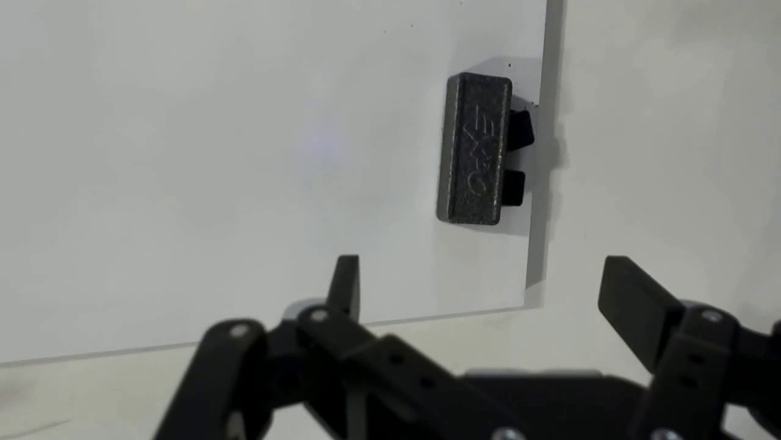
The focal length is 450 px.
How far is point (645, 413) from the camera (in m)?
0.074
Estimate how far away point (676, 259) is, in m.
0.588
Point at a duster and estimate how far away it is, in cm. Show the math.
Pixel: (479, 149)
Opposite edges: (479, 225), (493, 75)
Span in pixels = √((493 - 479)² + (225 - 75)²) = 151 px
Real span ≈ 12.6 cm
Distance from the camera = focal length × real span / span in pixels = 450 × 12.6 / 151 = 37.5 cm
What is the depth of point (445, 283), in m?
0.420
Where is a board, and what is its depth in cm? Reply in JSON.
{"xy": [244, 153], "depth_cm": 33.3}
